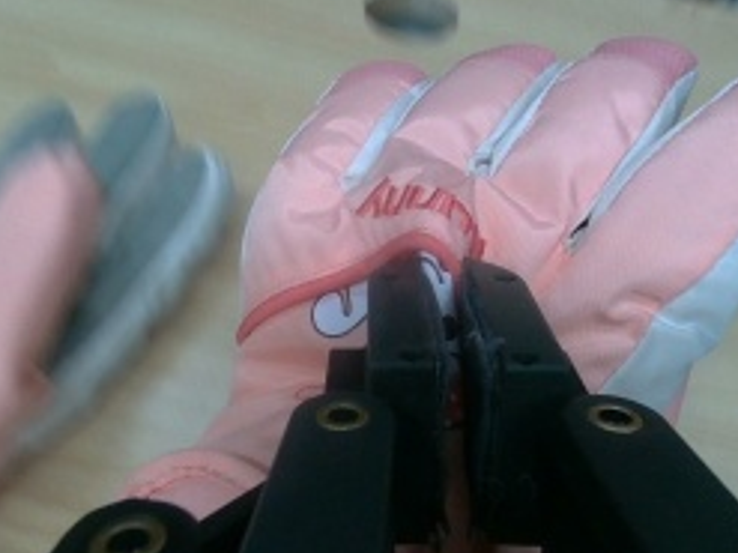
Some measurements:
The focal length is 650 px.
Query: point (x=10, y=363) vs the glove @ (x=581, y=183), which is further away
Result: point (x=10, y=363)
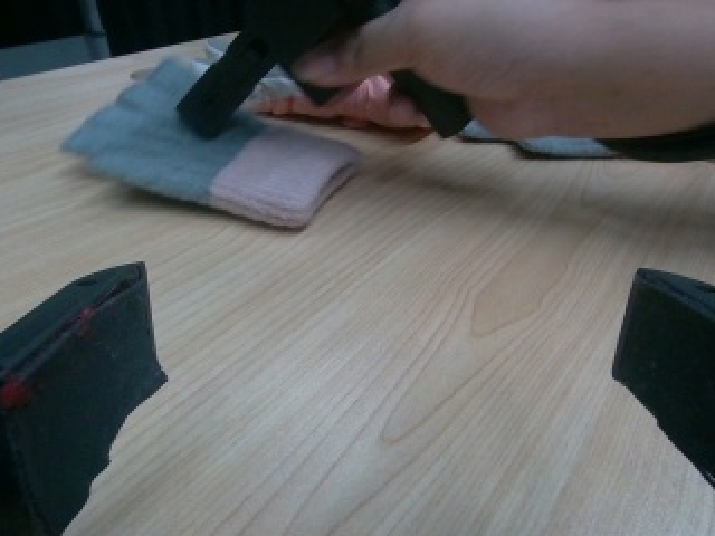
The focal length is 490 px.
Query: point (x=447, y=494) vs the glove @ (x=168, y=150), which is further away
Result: the glove @ (x=168, y=150)
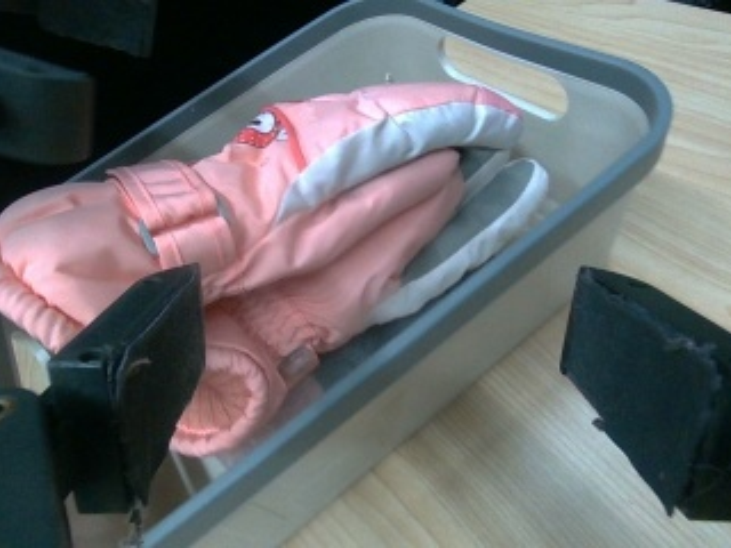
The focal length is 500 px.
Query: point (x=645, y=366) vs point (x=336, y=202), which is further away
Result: point (x=336, y=202)
